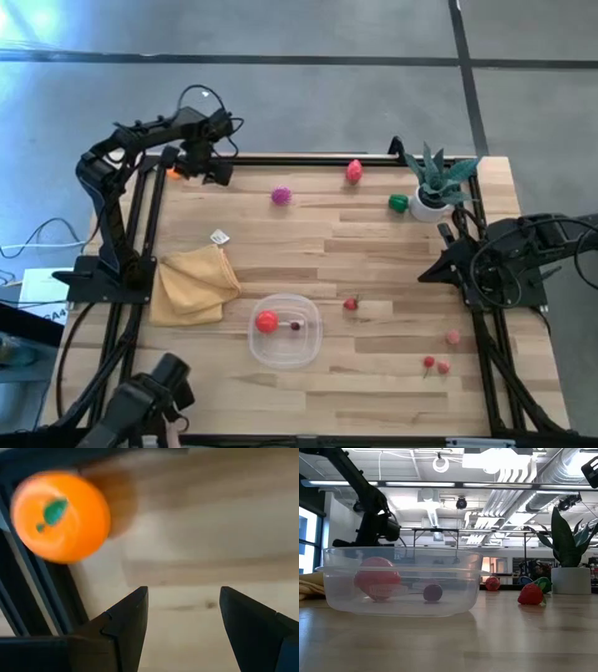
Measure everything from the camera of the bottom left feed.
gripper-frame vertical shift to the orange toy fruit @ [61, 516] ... Up 4 centimeters.
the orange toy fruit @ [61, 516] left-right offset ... Left 7 centimeters.
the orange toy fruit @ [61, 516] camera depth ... 10 centimeters.
